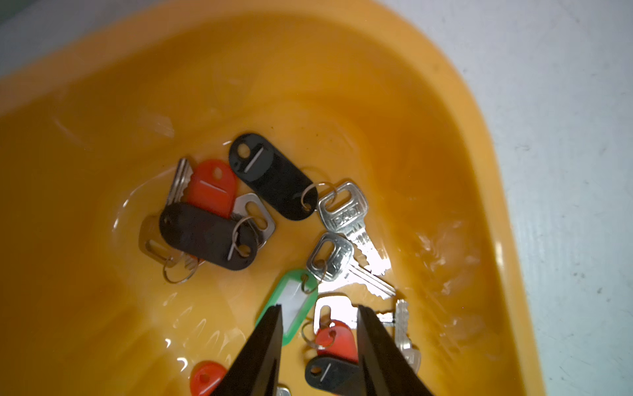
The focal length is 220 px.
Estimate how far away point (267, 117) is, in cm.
10.3
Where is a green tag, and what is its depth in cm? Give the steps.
Position in the image: (294, 305)
Edges: (272, 293), (306, 315)
Apparent span = √((306 - 272)² + (315 - 293)²) = 40 px
Actual span ≈ 2.2 cm
Distance from the camera = focal length × actual span / apparent span = 220 × 2.2 / 40 = 12.1 cm
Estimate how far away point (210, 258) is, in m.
0.107
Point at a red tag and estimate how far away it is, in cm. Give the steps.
Position in the image: (338, 340)
Edges: (334, 355), (342, 322)
Apparent span = √((342 - 334)² + (355 - 322)²) = 34 px
Actual span ≈ 1.9 cm
Distance from the camera = focal length × actual span / apparent span = 220 × 1.9 / 34 = 12.3 cm
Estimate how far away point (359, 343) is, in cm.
9.4
